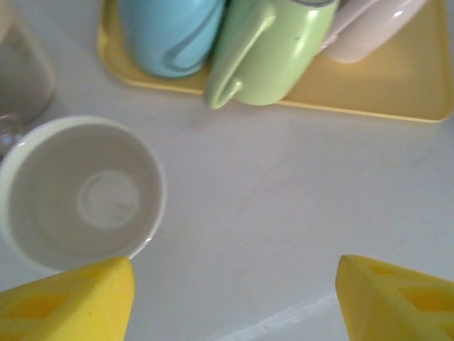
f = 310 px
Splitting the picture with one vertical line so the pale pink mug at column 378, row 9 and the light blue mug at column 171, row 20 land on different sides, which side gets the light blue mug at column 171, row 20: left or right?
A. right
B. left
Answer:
B
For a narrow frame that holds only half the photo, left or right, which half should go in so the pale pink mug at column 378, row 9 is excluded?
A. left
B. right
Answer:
A
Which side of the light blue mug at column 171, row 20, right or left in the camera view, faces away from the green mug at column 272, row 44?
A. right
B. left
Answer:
B
